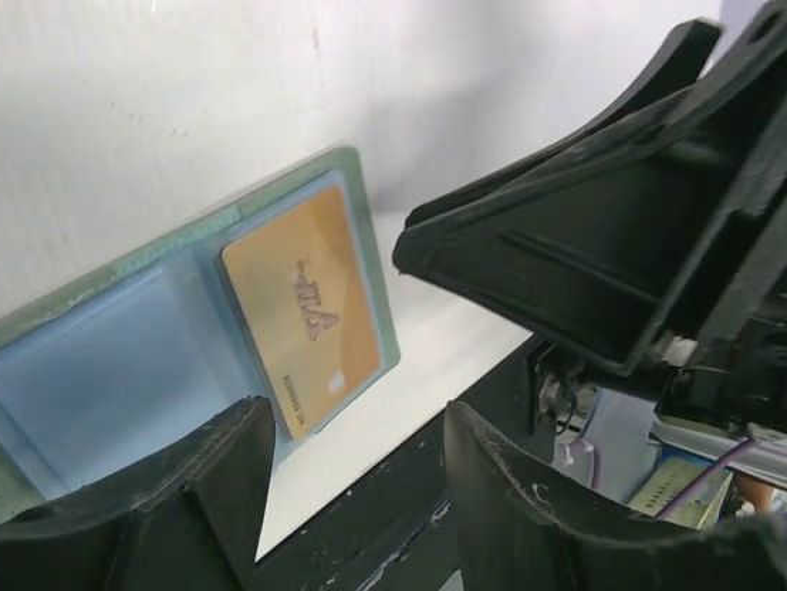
Operator: How far is the card from where the picture was taken?
Robot: Roughly 203 mm.
Operator: State whether the card appears left or right of the gripper.
Robot: My answer: left.
